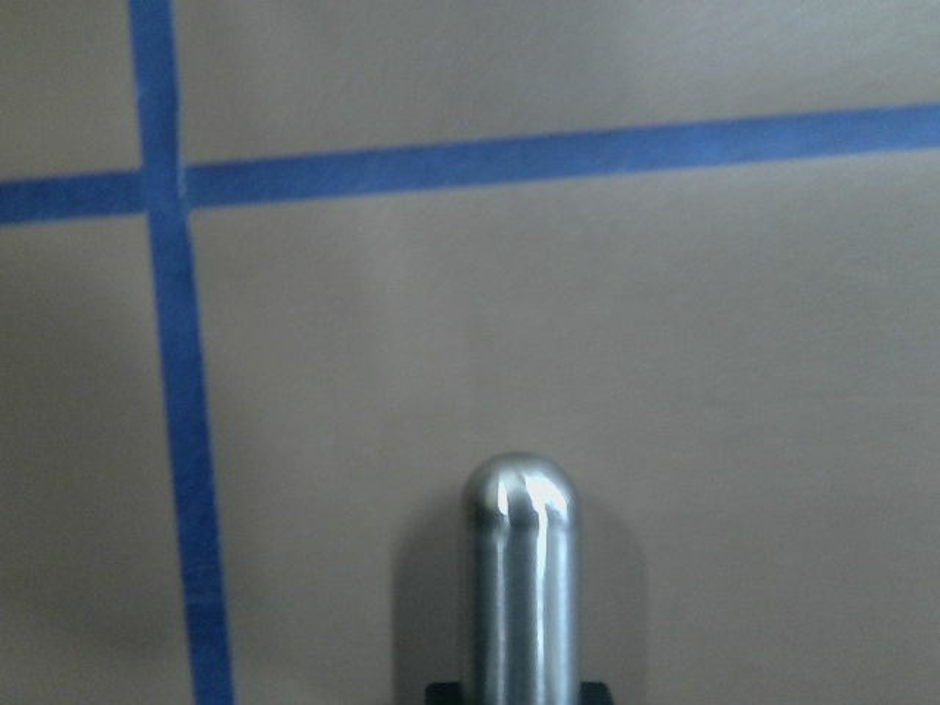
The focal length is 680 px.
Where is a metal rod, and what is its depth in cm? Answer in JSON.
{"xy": [520, 500], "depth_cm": 14.9}
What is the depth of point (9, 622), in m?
0.158
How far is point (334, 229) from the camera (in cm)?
15.2
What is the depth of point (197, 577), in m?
0.157
